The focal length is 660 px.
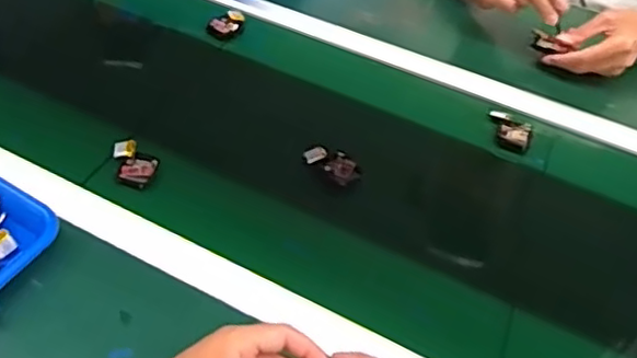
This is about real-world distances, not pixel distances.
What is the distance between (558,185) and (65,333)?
0.960m

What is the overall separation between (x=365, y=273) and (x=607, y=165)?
460 mm

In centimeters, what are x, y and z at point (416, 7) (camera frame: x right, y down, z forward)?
(13.9, -25.8, 102.0)

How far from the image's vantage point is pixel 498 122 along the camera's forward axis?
816mm

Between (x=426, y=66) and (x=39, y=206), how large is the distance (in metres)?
0.528

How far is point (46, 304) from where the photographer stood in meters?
0.513

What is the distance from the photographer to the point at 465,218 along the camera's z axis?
1.302 metres

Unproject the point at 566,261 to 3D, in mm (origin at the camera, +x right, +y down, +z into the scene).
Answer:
(416, 140, 1250)

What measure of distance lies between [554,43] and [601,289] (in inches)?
19.98

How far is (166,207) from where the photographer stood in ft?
2.072

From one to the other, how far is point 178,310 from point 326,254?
0.525 ft

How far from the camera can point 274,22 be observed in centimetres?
87.7

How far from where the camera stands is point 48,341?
497 millimetres

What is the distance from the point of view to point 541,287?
1277mm

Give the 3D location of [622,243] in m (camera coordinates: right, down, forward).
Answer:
(0.487, 0.104, 1.204)

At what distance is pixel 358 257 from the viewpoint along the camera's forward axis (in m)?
0.650

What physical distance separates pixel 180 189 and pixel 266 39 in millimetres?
290

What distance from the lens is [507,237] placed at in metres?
1.287
